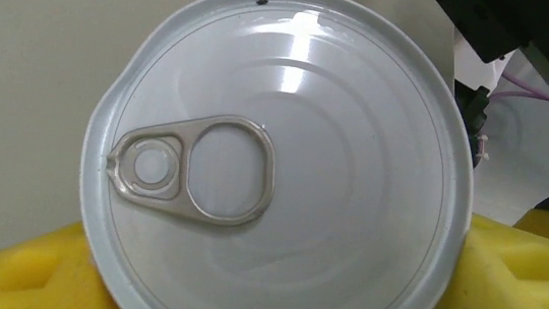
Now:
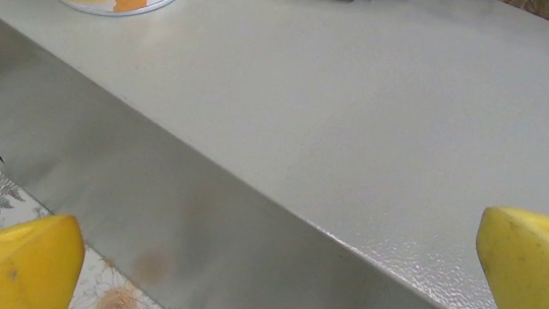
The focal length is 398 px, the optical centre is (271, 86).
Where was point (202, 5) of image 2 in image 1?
out of view
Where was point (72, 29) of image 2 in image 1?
out of view
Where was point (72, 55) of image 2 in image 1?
out of view
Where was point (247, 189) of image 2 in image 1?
out of view
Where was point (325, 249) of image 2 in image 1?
out of view
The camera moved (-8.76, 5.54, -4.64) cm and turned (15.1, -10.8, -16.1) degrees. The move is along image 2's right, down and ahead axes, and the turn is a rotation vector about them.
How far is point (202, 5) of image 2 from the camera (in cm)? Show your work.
Match in image 1: out of view, so can't triangulate
Depth ≈ 21.6 cm
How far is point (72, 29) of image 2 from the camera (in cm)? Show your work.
Match in image 1: out of view, so can't triangulate
Depth ≈ 18.9 cm
